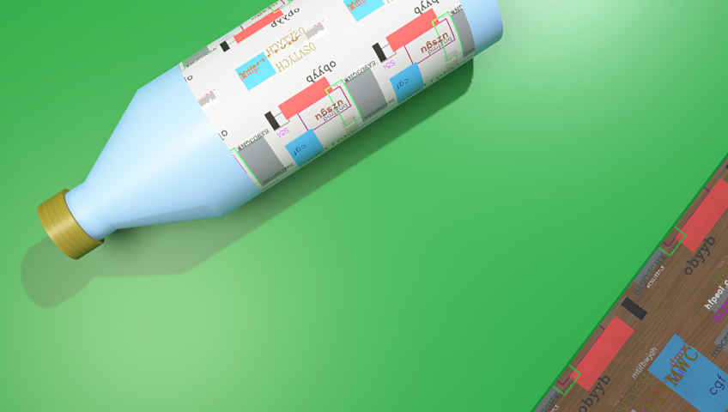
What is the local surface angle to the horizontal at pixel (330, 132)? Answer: 64°
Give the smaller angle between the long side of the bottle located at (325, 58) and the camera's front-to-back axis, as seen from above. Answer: 58°
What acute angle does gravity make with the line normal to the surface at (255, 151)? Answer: 40°
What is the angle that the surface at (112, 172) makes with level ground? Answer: 30°
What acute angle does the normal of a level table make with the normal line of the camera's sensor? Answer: 3°
